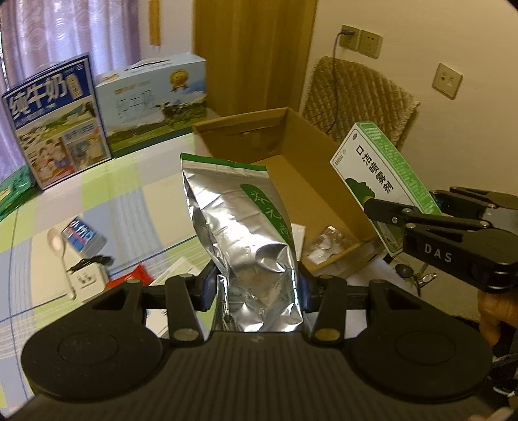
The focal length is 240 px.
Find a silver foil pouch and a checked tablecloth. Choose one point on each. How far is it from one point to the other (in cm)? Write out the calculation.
Silver foil pouch: at (246, 240), depth ~ 13.0 cm
Checked tablecloth: at (97, 201), depth ~ 43.7 cm
Gap in the image plane ~ 33.9 cm
Depth gap = 43.7 - 13.0 = 30.7 cm
Distance = sqrt(gap in the image plane**2 + depth gap**2) = sqrt(33.9**2 + 30.7**2) = 45.7 cm
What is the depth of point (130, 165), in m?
0.521
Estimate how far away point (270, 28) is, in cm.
66.9
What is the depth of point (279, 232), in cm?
13.6
